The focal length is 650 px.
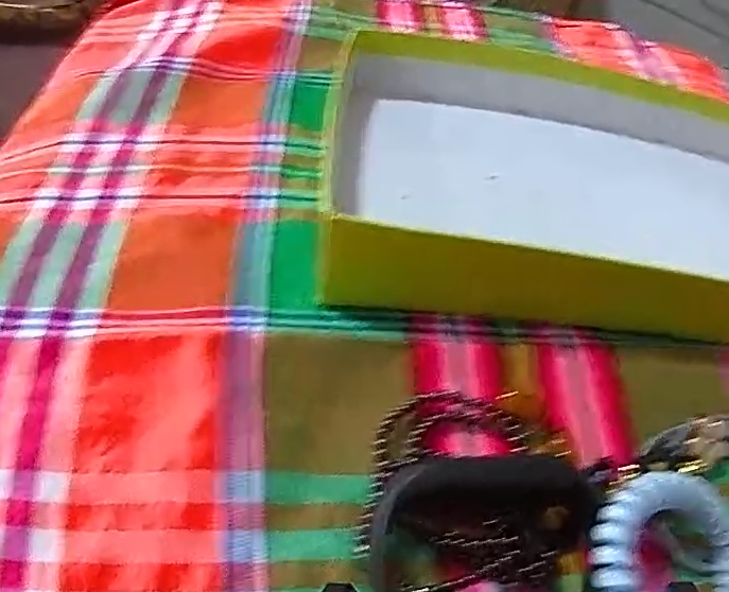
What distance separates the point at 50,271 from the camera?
201 millimetres

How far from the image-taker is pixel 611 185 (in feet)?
0.898

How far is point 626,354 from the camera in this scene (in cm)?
19.9

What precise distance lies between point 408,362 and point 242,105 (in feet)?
0.523

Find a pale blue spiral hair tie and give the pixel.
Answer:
(655,549)

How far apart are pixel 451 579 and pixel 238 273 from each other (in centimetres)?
11.6

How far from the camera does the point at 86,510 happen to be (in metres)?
0.146

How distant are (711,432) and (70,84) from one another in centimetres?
31.5

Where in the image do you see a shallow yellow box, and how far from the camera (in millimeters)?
(623,278), 189 millimeters

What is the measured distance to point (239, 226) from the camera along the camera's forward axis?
0.225 metres

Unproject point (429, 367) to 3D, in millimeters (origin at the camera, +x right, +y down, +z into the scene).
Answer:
(19, 21, 188)

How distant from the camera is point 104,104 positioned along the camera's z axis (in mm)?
274

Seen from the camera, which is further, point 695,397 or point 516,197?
point 516,197

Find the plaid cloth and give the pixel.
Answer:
(92, 442)

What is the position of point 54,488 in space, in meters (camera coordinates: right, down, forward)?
(-0.081, 0.044, 0.148)

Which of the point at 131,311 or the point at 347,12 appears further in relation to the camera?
the point at 347,12

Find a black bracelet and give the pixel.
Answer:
[485,559]

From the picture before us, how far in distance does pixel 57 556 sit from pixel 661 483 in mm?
149

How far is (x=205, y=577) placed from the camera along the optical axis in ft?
0.453

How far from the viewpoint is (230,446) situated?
6.42 inches

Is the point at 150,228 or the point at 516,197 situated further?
the point at 516,197
